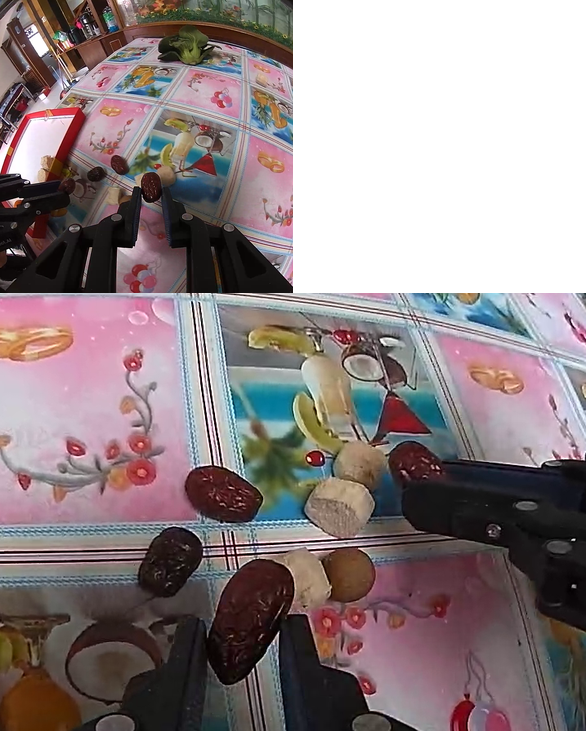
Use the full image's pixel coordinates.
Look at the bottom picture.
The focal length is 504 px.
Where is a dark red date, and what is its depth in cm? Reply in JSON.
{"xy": [247, 622], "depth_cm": 11.7}
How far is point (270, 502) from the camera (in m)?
0.210
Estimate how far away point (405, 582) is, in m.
0.209
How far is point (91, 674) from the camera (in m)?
0.159
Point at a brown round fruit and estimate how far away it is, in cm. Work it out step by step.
Pixel: (350, 573)
Opposite edges: (345, 548), (356, 600)
Span in the image = sqrt((356 - 345)**2 + (600 - 548)**2) = 53 px
True span ~ 2.0 cm
Depth = focal length * true span / span in the image = 504 * 2.0 / 53 = 19.0 cm
